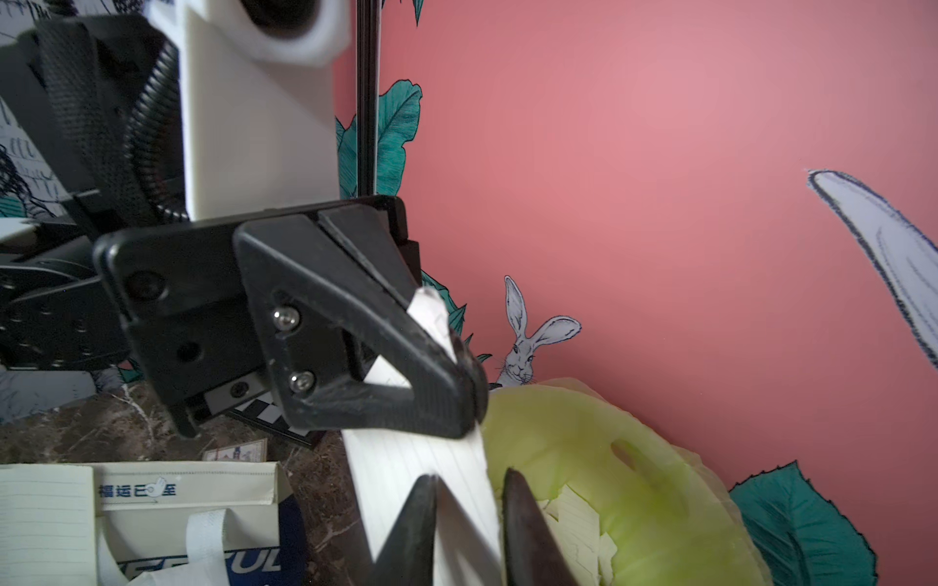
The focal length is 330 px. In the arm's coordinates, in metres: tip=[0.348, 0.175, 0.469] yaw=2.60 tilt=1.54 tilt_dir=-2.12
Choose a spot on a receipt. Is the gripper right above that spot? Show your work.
Receipt: at (406, 471)
Spot straight below the gripper: (466, 488)
Gap right in the picture: about -0.017 m
Gap up in the picture: about 0.007 m
Picture right, in the arm's axes = (cos(yaw), sin(yaw)) = (cos(2.60), sin(2.60)) = (-0.857, 0.516)
Picture up, in the arm's axes = (-sin(yaw), cos(yaw)) = (-0.516, -0.857)
Move = gap right * picture right + gap up * picture up = -0.017 * (-0.857, 0.516) + 0.007 * (-0.516, -0.857) = (0.011, -0.015) m
New position = tip + move = (0.348, 0.175) + (0.011, -0.015) = (0.359, 0.160) m
Distance to move = sqrt(0.011^2 + (-0.015)^2) = 0.019 m
Lined up (within 0.02 m)? 0.019 < 0.02, so yes
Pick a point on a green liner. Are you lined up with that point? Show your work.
Green liner: at (608, 457)
Spot straight below the gripper: (466, 488)
Gap right in the picture: about 0.208 m
Gap up in the picture: about 0.195 m
Picture right, in the arm's axes = (cos(yaw), sin(yaw)) = (cos(2.60), sin(2.60)) = (-0.857, 0.516)
Picture up, in the arm's axes = (-sin(yaw), cos(yaw)) = (-0.516, -0.857)
Move = gap right * picture right + gap up * picture up = 0.208 * (-0.857, 0.516) + 0.195 * (-0.516, -0.857) = (-0.279, -0.060) m
New position = tip + move = (0.348, 0.175) + (-0.279, -0.060) = (0.069, 0.115) m
Distance to move = sqrt((-0.279)^2 + (-0.060)^2) = 0.285 m
Lined up (within 0.02 m)? 0.285 >= 0.02, so no
